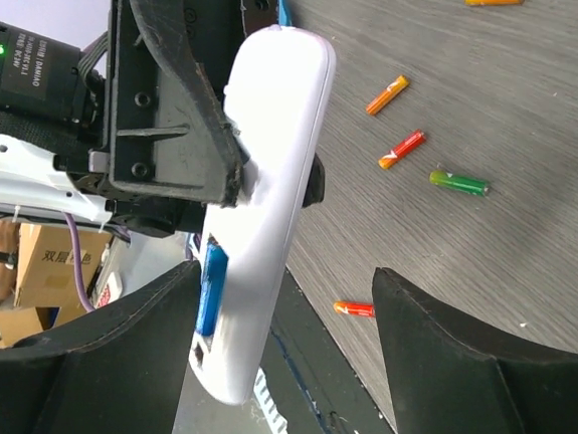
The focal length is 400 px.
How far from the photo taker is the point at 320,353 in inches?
14.19

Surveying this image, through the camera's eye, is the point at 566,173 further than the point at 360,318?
No

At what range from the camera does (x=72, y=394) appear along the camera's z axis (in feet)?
0.21

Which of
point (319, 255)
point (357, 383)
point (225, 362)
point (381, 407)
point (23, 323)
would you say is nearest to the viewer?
point (225, 362)

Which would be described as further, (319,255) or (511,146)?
(319,255)

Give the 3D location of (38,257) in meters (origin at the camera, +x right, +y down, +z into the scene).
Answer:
(-0.536, 0.087, 0.840)

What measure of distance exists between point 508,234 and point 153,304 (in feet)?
0.77

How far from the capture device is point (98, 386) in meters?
0.07

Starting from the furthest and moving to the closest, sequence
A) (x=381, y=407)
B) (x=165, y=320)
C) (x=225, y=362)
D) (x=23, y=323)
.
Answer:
(x=23, y=323) > (x=381, y=407) > (x=225, y=362) > (x=165, y=320)

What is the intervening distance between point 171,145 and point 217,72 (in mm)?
55

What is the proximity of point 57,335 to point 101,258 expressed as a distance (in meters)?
0.93

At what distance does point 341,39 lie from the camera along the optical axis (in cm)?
40.7

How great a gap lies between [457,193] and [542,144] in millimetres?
61

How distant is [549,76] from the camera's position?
0.817 ft

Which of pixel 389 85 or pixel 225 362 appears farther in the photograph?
pixel 389 85

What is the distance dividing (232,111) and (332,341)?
10.81 inches

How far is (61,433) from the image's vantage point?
0.211 feet

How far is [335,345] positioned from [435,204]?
15.2 centimetres

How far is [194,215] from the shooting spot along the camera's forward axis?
484 millimetres

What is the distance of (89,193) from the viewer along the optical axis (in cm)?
33.7

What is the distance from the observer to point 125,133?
0.536 ft

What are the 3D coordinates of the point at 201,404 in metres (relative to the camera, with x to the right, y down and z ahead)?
(-0.112, 0.240, 0.498)

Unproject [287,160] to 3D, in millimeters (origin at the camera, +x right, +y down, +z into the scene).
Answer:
(0, -17, 117)
